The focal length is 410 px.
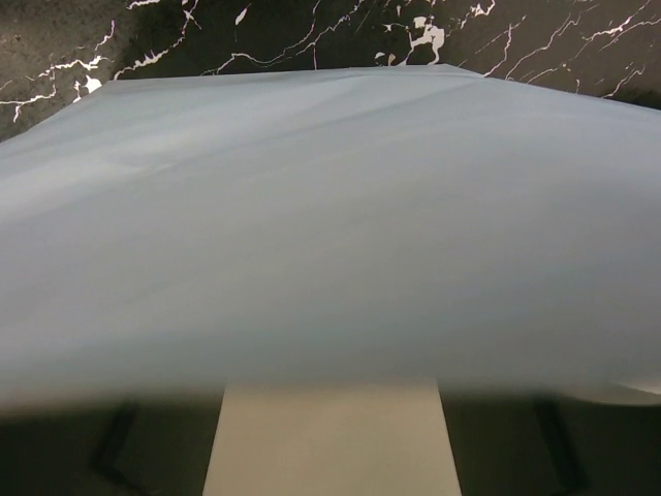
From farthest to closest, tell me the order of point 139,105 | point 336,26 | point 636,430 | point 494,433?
1. point 336,26
2. point 139,105
3. point 494,433
4. point 636,430

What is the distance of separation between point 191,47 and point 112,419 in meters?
0.23

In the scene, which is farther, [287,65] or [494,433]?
[287,65]

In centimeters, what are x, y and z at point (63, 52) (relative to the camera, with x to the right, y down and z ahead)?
(-15.2, -11.2, 22.4)

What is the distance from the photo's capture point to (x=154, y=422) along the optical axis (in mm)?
81

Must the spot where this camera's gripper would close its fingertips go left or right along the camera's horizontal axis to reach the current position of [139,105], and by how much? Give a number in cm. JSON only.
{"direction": "left", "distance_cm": 10.5}

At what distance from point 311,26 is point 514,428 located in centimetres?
23.9

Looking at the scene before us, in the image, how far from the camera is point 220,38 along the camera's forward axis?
234 millimetres

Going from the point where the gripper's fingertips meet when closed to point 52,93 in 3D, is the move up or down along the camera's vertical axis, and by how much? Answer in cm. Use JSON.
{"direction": "up", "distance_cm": 11.2}

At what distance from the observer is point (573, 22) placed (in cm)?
26.4

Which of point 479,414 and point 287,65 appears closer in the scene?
point 479,414

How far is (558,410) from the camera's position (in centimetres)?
6.1

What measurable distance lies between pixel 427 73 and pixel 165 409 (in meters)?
0.25

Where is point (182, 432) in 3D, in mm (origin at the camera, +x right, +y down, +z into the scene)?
(-36, 42, 94)

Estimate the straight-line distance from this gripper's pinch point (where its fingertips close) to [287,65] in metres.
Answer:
0.17

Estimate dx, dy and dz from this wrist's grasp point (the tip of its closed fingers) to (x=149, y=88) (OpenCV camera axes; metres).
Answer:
(-0.105, -0.114, 0.081)

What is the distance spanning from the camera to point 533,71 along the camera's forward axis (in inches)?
10.88

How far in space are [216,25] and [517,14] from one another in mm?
188

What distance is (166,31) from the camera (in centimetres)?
22.7

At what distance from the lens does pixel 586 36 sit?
0.27 m

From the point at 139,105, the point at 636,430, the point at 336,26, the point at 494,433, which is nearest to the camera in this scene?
the point at 636,430

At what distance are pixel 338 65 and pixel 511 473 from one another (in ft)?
0.79

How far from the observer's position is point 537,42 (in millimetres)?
267

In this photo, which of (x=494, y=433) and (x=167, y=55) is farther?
(x=167, y=55)

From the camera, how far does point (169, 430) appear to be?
0.289 feet

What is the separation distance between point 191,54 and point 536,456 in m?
0.25

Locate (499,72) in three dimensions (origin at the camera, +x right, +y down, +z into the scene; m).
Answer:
(0.112, -0.122, 0.272)
